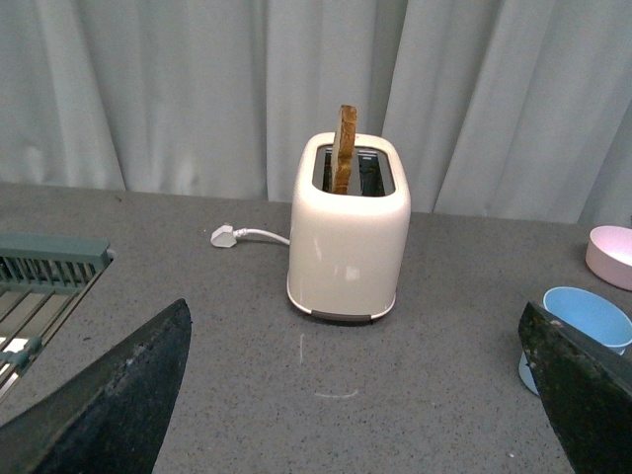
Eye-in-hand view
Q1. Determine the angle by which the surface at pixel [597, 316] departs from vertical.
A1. 52 deg.

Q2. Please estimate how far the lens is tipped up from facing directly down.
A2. 57 deg.

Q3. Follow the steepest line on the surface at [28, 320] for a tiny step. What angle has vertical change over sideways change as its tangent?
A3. 8 deg.

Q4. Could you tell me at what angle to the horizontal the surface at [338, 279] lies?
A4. 87 deg.

